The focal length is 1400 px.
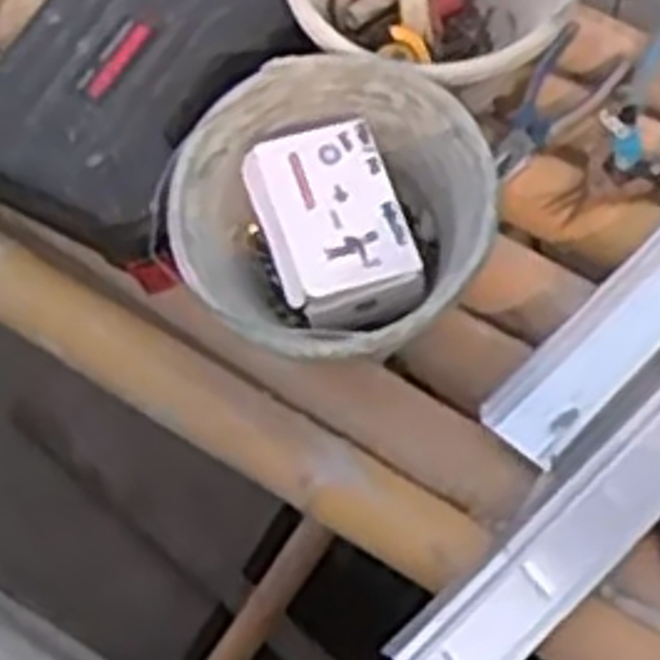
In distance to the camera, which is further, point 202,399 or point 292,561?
point 292,561

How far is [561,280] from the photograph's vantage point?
1.22 m

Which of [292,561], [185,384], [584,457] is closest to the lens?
[584,457]

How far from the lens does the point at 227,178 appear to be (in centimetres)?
115.5

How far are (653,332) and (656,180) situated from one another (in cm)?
15.2

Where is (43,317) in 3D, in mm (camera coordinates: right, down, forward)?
(-251, -12, 1258)

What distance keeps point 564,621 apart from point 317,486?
0.753 ft

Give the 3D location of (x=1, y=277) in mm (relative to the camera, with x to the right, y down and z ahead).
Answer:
(-289, -47, 1264)

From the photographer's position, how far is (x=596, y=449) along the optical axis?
3.616 feet

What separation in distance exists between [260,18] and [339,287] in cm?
26.2

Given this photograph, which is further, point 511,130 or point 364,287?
point 511,130

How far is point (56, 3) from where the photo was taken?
125.5cm

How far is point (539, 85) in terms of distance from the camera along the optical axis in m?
1.29

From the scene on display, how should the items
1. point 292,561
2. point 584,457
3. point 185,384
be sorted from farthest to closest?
point 292,561
point 185,384
point 584,457

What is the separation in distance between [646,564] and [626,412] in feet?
0.40

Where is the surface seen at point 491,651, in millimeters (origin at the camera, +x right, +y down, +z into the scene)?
(122, 241, 1070)

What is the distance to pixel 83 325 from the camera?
4.103 feet

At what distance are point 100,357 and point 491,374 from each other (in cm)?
34.0

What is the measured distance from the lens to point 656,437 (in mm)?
1104

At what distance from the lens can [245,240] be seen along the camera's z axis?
1202 mm

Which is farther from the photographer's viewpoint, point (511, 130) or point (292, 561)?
point (292, 561)

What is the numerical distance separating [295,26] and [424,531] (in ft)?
1.45

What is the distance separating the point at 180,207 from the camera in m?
1.12
